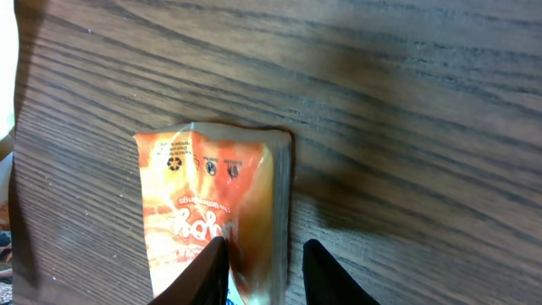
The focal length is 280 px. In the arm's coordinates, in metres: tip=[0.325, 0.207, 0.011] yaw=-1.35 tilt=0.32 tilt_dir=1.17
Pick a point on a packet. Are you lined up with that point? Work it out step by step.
Packet: pixel (215, 165)
Spot straight below the gripper: (267, 252)
Offset right in the image ≈ -0.019 m
Offset up in the image ≈ 0.030 m
Image right, in the arm's axes = (cos(yaw), sin(yaw)) = (cos(-1.35), sin(-1.35)) = (0.219, -0.976)
Image up, in the arm's axes = (-sin(yaw), cos(yaw)) = (0.976, 0.219)
Move = offset right × image right + offset up × image up = -0.019 × (0.219, -0.976) + 0.030 × (0.976, 0.219) = (0.025, 0.025) m
New position = tip + move = (0.325, 0.207) + (0.025, 0.025) = (0.350, 0.232) m
Distance to move = √(0.025² + 0.025²) = 0.035 m
Lined up (within 0.02 m)? 0.035 ≥ 0.02, so no
